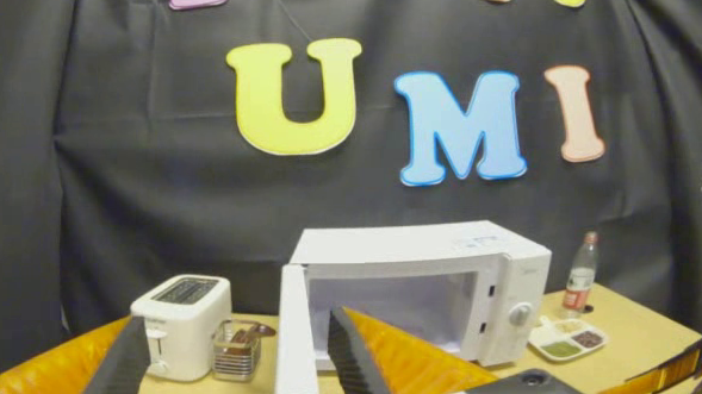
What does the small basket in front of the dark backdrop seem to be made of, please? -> Metal wire.
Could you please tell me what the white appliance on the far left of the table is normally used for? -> It is normally used for toasting slices of bread.
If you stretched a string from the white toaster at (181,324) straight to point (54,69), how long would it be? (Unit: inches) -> That's roughly 35.2 in.
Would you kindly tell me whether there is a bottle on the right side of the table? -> Yes, there is.
